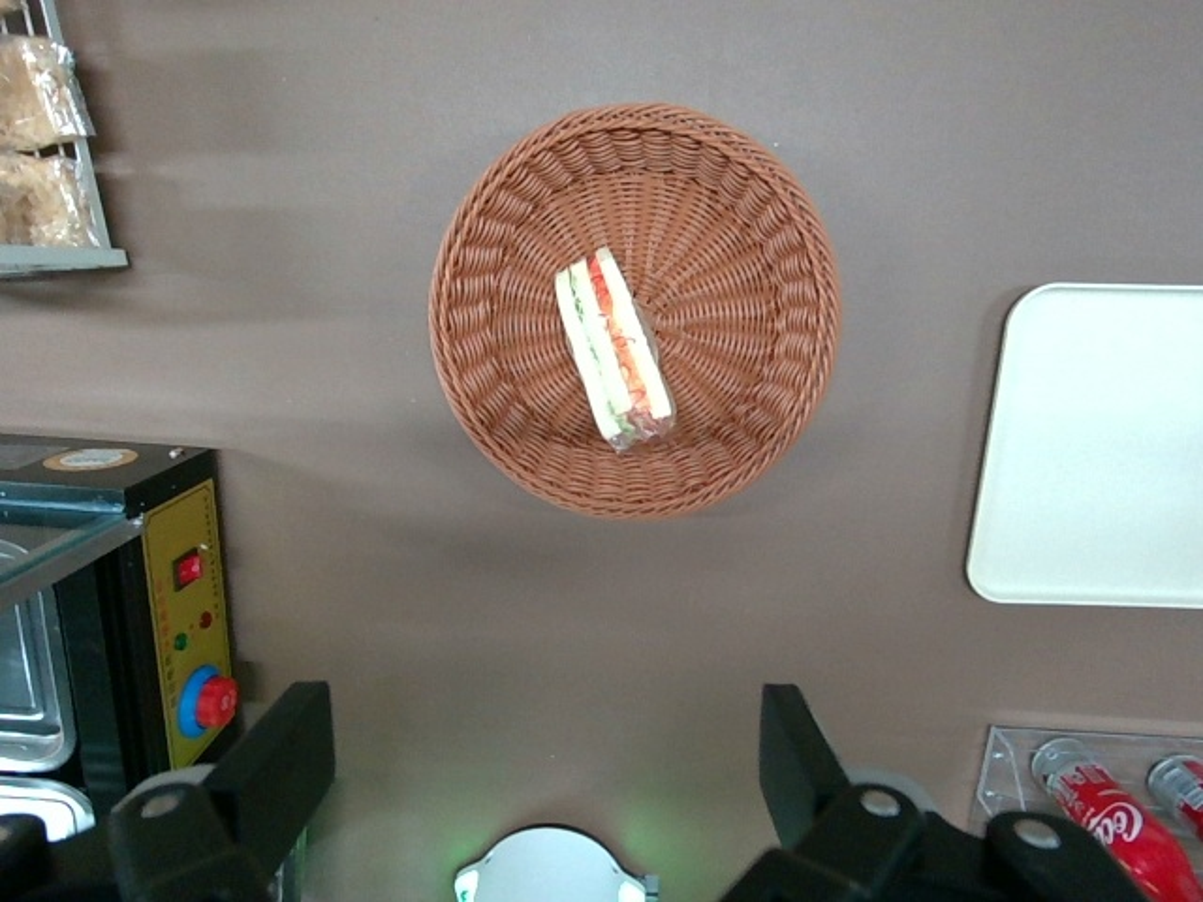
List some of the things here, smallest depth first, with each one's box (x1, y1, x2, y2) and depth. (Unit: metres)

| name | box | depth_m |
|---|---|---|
| wrapped sandwich | [555, 248, 675, 451] | 0.471 |
| black toaster oven | [0, 434, 239, 836] | 0.525 |
| packaged bread | [0, 152, 98, 246] | 0.533 |
| brown wicker basket | [430, 103, 840, 519] | 0.545 |
| metal food pan | [0, 778, 94, 842] | 0.572 |
| white tray | [966, 284, 1203, 607] | 0.595 |
| red soda can | [1032, 739, 1203, 902] | 0.615 |

